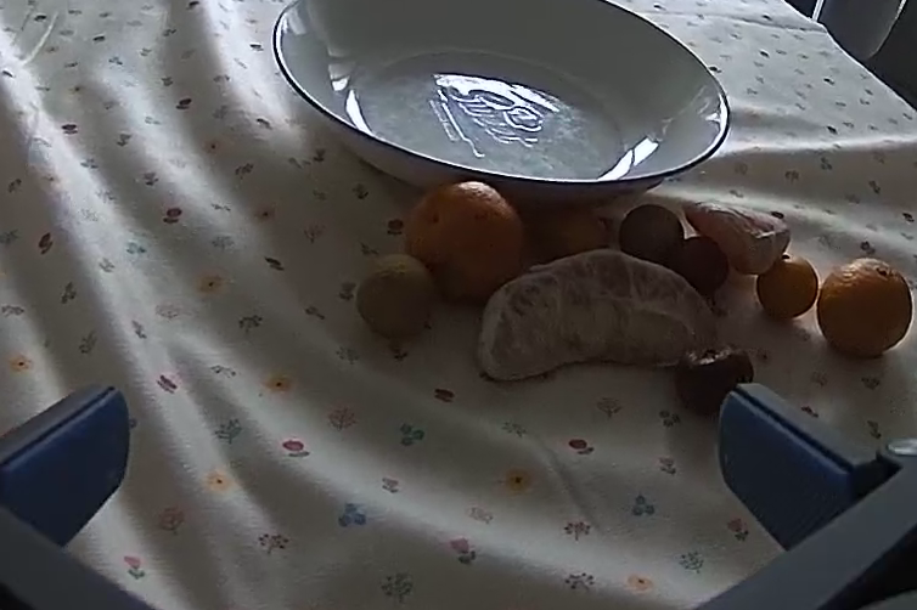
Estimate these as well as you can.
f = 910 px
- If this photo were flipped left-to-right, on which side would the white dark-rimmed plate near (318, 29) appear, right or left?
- Right.
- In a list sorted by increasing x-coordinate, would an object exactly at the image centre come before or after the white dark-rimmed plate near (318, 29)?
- After.
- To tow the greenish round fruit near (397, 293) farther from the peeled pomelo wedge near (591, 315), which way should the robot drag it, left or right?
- Left.
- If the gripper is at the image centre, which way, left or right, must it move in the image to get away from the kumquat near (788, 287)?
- Left.
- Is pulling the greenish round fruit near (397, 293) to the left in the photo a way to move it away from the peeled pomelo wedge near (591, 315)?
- Yes.
